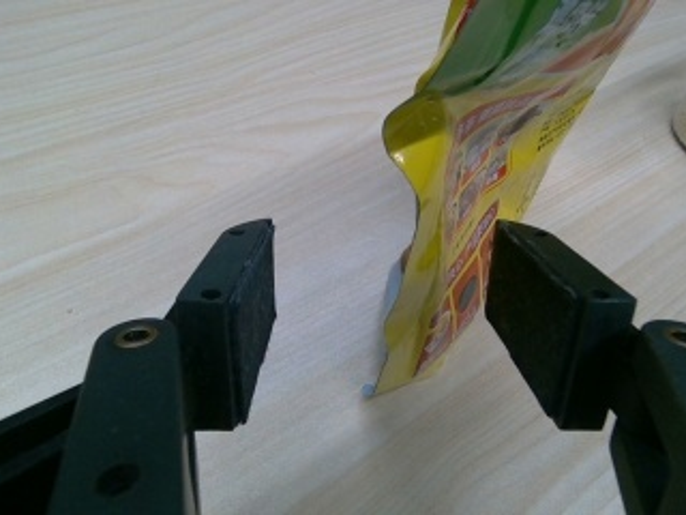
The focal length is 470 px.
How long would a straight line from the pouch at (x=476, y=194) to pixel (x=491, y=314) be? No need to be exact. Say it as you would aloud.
thirty millimetres
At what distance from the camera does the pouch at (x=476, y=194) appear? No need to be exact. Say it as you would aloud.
one hundred five millimetres
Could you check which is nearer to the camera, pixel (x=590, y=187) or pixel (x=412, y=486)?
pixel (x=412, y=486)
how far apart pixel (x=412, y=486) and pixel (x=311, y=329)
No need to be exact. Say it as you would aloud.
fifty-nine millimetres
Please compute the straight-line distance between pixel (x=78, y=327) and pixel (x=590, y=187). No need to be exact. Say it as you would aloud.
two hundred twenty-six millimetres
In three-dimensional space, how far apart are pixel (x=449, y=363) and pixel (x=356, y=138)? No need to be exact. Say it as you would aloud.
one hundred twenty millimetres
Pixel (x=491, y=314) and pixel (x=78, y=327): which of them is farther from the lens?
pixel (x=78, y=327)
